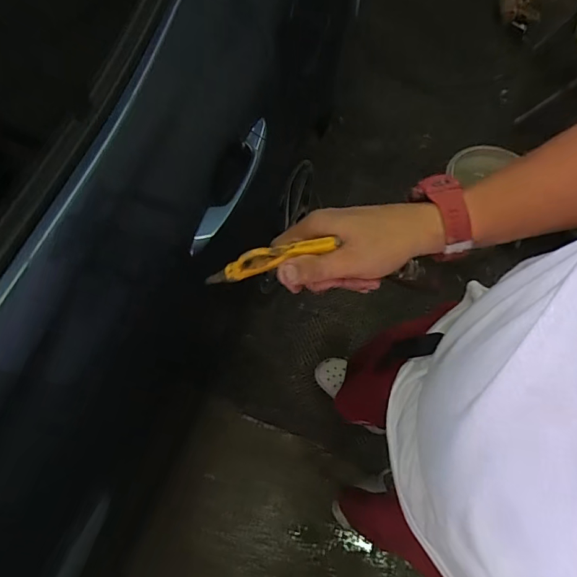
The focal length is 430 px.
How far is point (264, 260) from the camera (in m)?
0.365
